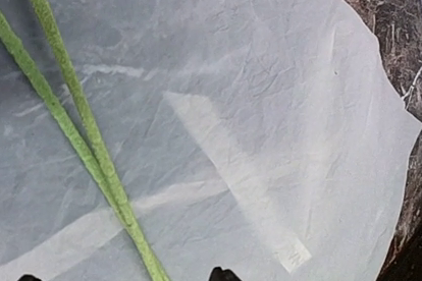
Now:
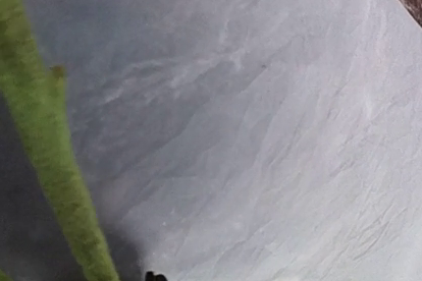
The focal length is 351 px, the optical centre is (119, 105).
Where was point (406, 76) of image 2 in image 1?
out of view
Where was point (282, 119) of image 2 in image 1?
out of view
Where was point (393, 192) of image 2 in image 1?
[278, 56]
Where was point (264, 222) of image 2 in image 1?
[168, 46]
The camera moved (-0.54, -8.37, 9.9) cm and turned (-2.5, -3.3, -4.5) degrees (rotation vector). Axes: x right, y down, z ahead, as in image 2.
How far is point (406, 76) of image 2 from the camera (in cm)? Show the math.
Same point in image 1: out of view, so can't triangulate
Depth ≈ 13.5 cm
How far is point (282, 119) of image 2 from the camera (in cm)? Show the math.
Same point in image 1: out of view, so can't triangulate
Depth ≈ 10.8 cm
